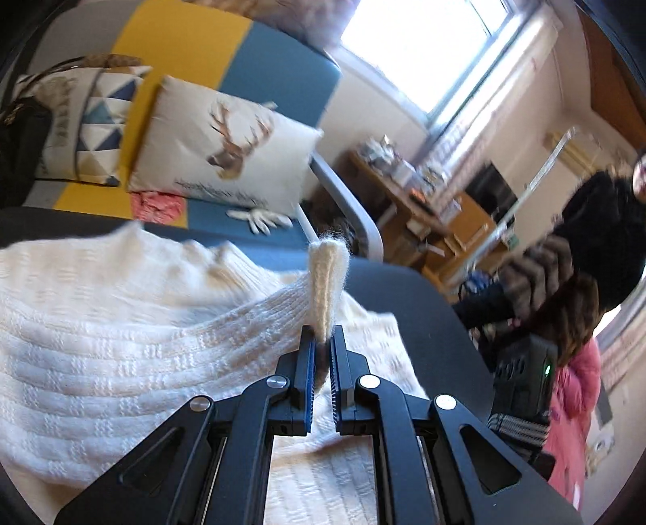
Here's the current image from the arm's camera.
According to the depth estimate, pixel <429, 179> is 1136mm from the camera.
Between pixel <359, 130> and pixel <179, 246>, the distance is 1121mm.
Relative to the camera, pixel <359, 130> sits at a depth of 1078mm.
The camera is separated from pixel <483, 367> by 459mm.
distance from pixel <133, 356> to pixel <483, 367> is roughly 639mm
